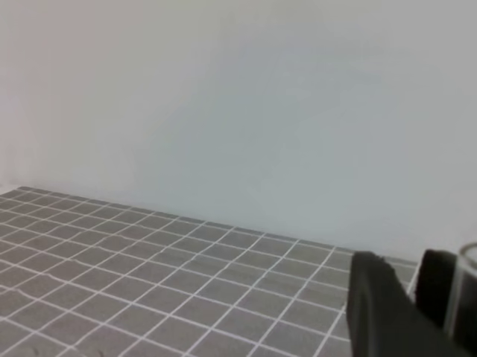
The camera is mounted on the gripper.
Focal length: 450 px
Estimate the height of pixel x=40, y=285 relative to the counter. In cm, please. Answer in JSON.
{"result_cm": 0.0}
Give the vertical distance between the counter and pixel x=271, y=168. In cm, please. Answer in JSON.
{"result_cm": 8.9}
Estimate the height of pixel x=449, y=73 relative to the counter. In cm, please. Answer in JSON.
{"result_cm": 20.7}
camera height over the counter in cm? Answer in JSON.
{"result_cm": 24.8}
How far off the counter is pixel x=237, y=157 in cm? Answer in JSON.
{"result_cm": 10.0}
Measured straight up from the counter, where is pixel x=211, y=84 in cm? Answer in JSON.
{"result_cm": 19.2}
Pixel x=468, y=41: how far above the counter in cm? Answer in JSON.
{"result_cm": 23.6}
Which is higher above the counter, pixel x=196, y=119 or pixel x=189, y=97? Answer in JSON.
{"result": "pixel x=189, y=97"}
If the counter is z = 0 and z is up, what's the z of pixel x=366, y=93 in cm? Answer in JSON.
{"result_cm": 18.5}
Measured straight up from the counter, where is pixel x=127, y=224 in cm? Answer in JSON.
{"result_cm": 0.0}
